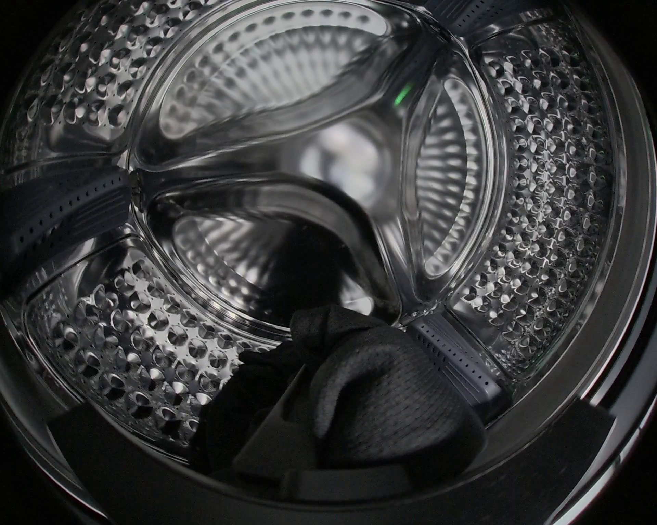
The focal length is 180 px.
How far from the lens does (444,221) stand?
0.215m

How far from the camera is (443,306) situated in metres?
0.237

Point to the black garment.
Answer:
[390,404]

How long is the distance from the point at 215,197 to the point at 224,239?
0.162ft

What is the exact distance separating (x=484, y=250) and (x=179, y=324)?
405 mm

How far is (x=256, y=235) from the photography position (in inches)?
7.38

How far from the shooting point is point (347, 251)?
194mm

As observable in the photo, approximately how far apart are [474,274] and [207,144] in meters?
0.369

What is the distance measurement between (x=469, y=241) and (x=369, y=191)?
18.1cm

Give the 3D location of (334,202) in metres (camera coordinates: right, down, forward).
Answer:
(0.006, -0.057, 0.164)

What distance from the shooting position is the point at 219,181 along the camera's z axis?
15.1 centimetres

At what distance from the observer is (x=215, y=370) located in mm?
151

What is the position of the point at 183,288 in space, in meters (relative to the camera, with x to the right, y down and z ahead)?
(-0.175, 0.032, 0.177)

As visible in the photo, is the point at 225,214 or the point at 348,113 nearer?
the point at 348,113

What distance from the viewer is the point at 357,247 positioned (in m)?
0.189

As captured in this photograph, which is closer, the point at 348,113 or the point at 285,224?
the point at 348,113

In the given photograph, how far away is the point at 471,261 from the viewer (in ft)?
0.725

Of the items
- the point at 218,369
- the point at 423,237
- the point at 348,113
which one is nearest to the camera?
the point at 348,113
